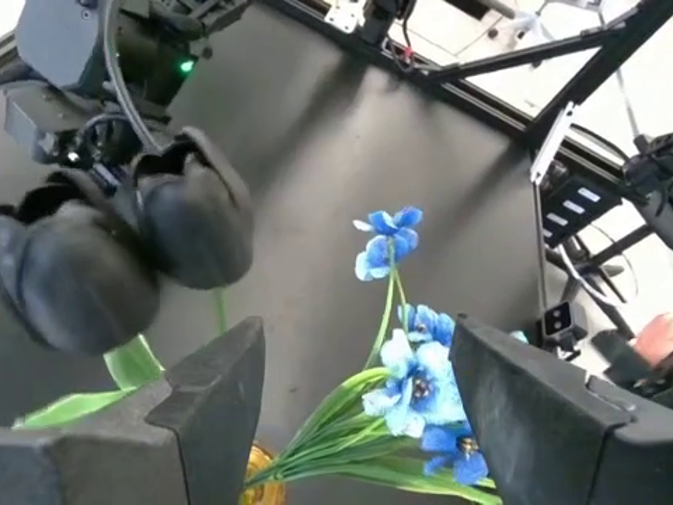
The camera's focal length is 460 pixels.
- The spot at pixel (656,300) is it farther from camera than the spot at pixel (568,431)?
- yes
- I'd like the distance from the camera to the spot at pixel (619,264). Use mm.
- 2132mm
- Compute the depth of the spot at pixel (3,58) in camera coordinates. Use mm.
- 484mm
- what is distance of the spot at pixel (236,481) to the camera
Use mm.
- 82mm
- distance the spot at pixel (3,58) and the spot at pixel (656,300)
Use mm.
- 2713mm
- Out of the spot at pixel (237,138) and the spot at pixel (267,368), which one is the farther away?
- the spot at pixel (237,138)
